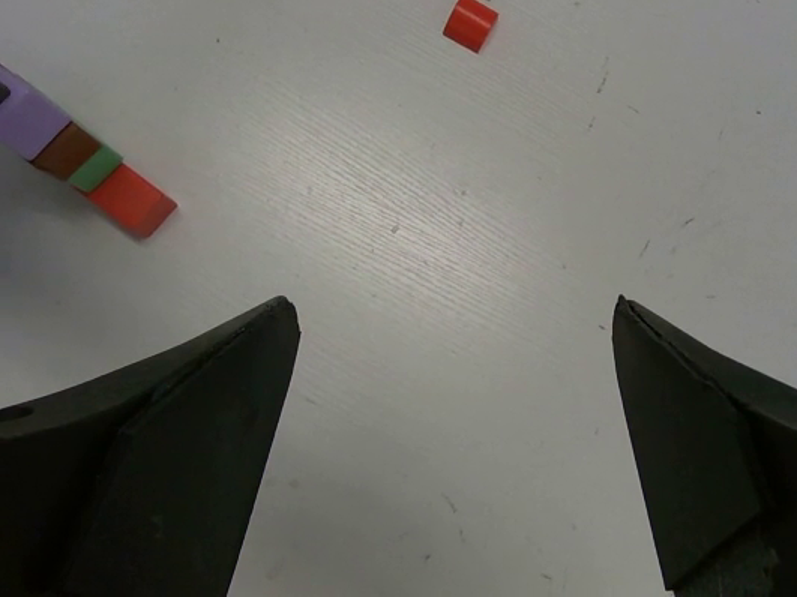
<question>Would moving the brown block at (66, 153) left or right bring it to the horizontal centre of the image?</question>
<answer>right</answer>
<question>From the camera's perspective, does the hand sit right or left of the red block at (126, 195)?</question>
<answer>right</answer>
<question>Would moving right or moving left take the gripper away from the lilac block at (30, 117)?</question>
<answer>right</answer>
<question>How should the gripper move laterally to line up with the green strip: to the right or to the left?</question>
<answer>left</answer>
